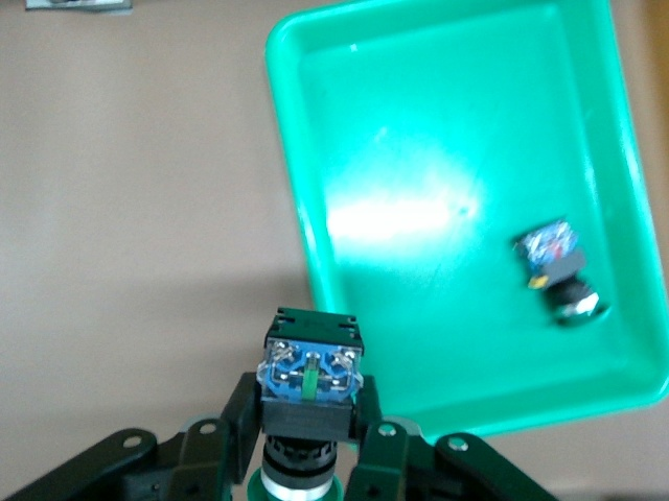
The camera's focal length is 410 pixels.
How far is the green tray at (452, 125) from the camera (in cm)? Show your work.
Real size ≈ 25.3 cm
Edges: (304, 241), (641, 175)
Apparent size = sqrt((641 - 304)^2 + (241 - 175)^2) = 343 px
Depth = focal length * real size / apparent size = 410 * 25.3 / 343 = 30.2 cm
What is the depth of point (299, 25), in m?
0.293
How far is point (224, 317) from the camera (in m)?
0.325
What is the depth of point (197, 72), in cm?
32.4
